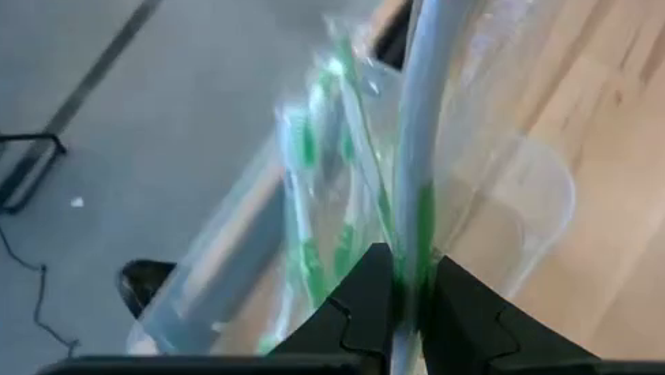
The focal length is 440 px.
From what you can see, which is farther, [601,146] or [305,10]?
[305,10]

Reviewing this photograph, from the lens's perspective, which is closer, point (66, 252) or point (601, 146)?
point (601, 146)

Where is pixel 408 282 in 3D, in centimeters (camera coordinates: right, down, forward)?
(1.6, 2.0, 9.3)

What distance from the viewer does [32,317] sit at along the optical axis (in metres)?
1.390

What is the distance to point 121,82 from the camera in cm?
153.9

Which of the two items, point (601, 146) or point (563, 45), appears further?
point (563, 45)

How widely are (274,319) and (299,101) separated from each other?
0.436 ft

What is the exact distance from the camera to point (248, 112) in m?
1.369

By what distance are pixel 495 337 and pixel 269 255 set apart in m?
0.216

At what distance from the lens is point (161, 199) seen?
4.492 ft

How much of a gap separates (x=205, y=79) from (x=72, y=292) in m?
0.762

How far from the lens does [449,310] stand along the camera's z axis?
7.3cm

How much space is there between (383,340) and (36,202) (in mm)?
1735

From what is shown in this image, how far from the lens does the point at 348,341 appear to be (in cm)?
6.2

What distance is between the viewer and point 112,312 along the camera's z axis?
131.2 cm

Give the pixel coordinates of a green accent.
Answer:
[425,221]

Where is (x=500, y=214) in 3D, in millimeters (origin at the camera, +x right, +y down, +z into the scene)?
(102, 16, 259)

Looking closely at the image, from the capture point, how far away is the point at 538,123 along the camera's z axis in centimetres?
26.7
